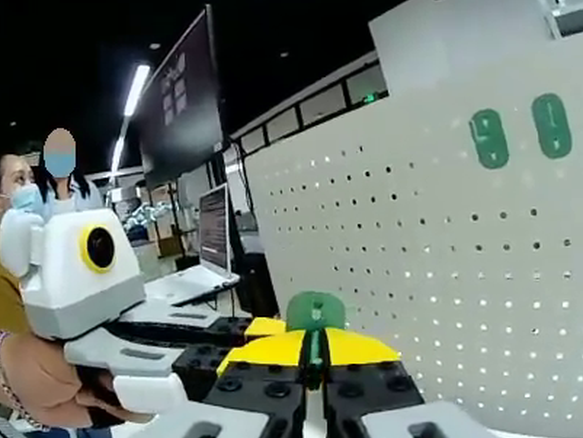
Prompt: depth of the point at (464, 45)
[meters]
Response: Approximately 2.1 m.

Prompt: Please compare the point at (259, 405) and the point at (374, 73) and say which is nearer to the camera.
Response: The nearer one is the point at (259, 405).

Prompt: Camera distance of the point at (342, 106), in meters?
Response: 3.9 m from the camera.

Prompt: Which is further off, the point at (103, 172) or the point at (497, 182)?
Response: That's the point at (103, 172).

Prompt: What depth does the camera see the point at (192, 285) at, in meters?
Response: Estimated at 0.8 m.

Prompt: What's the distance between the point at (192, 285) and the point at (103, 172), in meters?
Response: About 6.3 m apart.

